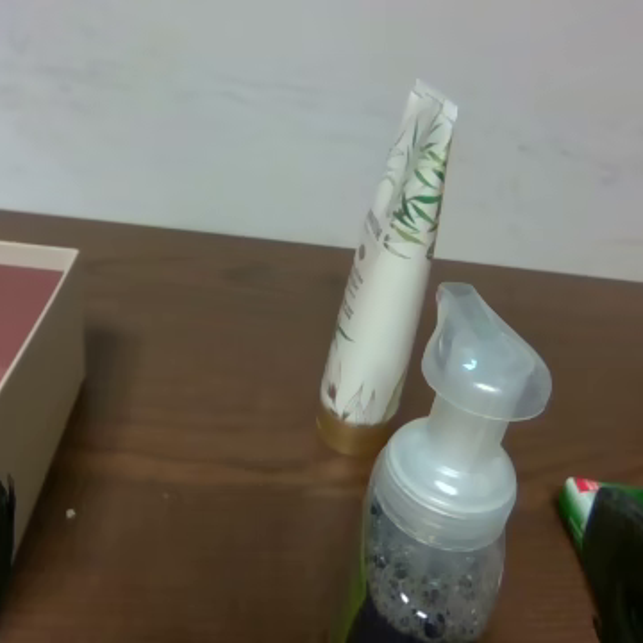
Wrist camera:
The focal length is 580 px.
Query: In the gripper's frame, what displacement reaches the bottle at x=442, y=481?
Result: 4.1 centimeters right, then 4.0 centimeters down, then 6.0 centimeters forward
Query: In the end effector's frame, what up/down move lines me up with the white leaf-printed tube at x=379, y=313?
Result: 5.2 centimeters down
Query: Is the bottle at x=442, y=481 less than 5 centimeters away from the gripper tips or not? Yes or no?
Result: no
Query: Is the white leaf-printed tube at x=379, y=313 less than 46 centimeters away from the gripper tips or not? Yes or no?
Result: yes
